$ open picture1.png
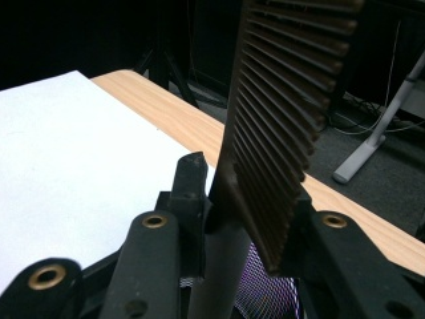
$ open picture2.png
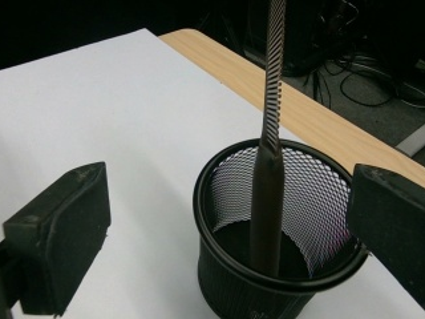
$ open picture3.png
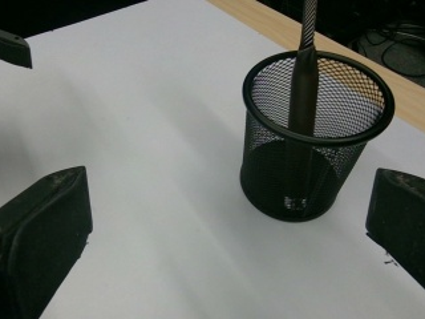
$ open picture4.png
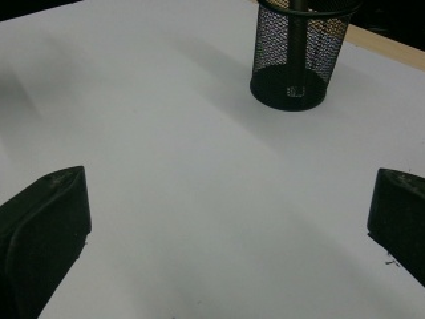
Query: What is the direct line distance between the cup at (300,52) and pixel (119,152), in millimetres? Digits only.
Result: 185
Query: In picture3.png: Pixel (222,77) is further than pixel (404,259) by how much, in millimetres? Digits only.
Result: 271
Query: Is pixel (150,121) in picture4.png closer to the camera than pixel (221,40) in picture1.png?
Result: Yes.
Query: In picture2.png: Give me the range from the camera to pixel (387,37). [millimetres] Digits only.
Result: 1363
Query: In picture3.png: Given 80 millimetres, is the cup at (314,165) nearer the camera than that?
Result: No.
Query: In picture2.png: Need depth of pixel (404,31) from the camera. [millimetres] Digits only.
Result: 1272
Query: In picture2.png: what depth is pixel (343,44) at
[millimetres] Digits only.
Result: 1581
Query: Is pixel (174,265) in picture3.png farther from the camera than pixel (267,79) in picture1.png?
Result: Yes.
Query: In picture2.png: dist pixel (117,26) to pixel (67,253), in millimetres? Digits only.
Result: 1274
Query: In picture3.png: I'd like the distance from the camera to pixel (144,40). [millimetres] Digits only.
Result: 408
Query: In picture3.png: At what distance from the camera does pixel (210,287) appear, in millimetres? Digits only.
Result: 202
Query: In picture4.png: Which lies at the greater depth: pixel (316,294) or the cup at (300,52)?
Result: cup at (300,52)
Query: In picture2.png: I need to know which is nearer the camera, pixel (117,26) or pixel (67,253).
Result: pixel (67,253)
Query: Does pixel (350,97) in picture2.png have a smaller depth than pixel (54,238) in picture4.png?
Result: No.
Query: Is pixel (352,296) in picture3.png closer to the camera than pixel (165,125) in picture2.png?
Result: Yes.
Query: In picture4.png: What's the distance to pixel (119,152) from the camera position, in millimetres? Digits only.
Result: 263
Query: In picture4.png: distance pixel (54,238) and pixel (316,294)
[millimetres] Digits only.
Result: 168
